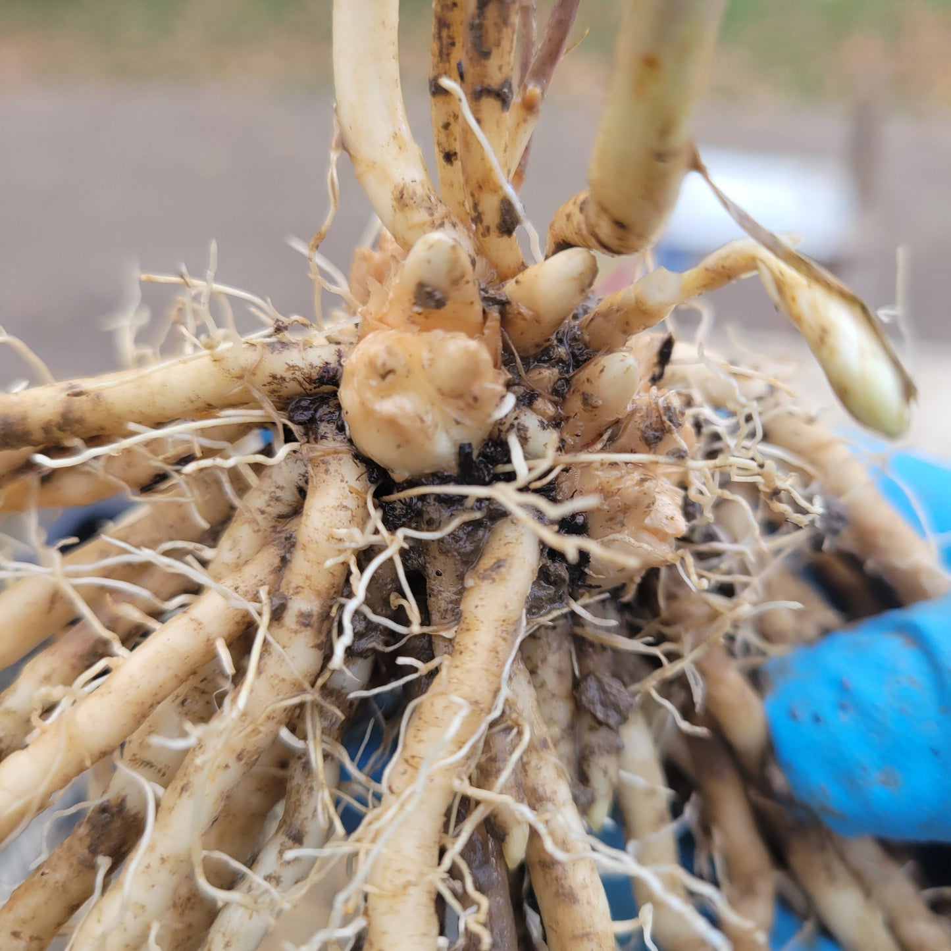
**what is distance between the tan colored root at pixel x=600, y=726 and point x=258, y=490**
3.8cm

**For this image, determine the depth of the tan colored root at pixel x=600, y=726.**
10.8cm

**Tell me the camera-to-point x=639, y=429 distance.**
10.3cm

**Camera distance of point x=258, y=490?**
10.4cm

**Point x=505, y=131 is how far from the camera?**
10.1cm

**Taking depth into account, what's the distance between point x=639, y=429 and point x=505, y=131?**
2.8cm

